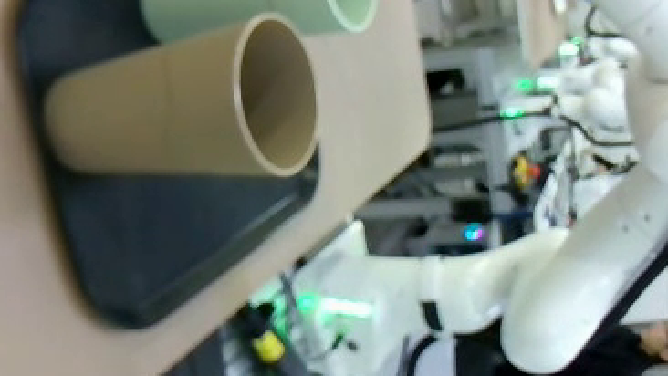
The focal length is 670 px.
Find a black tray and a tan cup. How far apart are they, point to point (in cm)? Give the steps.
Black tray: at (150, 241), depth: about 48.0 cm
Tan cup: at (212, 104), depth: about 31.6 cm
Offset across the image: about 10.8 cm
Depth offset = 48.0 - 31.6 = 16.4 cm
Straight-line distance = sqrt(offset across the image^2 + depth offset^2) = sqrt(10.8^2 + 16.4^2) = 19.6 cm
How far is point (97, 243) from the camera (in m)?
0.43
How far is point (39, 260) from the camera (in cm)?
38.9
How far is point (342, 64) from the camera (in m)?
0.77
